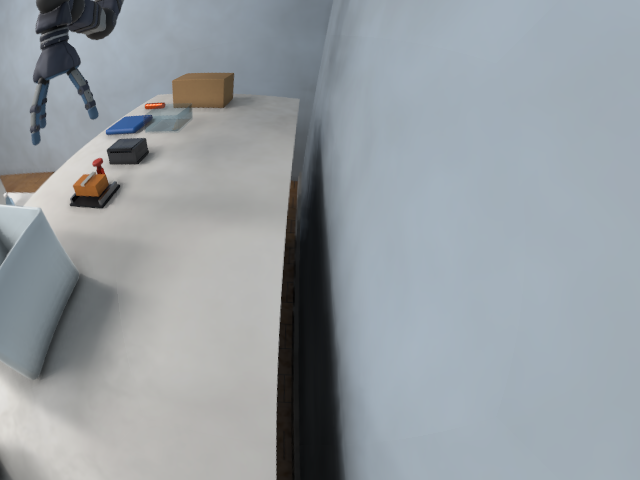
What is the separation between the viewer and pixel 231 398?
24.7 centimetres

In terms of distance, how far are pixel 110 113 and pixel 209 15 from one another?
3.788 ft

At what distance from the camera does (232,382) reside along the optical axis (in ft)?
0.856

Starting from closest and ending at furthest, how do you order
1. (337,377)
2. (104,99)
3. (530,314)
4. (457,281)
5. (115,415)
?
(530,314)
(457,281)
(115,415)
(337,377)
(104,99)

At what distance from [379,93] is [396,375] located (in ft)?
1.101

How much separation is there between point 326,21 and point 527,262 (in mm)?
1813

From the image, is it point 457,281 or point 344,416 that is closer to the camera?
point 457,281

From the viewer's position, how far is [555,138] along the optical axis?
7.4 centimetres

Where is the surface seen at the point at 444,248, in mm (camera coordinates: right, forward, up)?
(83, 161, -6)

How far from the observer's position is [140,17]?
1.021 metres

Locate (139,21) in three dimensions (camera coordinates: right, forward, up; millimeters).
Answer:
(-1257, 1041, 1521)

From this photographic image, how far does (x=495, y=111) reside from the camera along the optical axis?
0.111 meters

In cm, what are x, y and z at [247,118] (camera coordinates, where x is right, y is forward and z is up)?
(-25.1, 81.4, 42.1)

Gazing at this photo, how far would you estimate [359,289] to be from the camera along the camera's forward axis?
33.5 centimetres

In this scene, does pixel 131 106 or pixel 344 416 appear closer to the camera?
pixel 344 416

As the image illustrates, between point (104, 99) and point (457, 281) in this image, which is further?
point (104, 99)

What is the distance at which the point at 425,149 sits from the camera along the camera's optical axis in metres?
0.193

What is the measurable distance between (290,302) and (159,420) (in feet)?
3.702

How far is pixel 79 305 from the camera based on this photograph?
0.265 metres

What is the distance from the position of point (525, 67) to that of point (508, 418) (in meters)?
0.172

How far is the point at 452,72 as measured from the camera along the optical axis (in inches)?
5.81

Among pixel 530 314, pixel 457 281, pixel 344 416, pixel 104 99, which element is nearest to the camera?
pixel 530 314
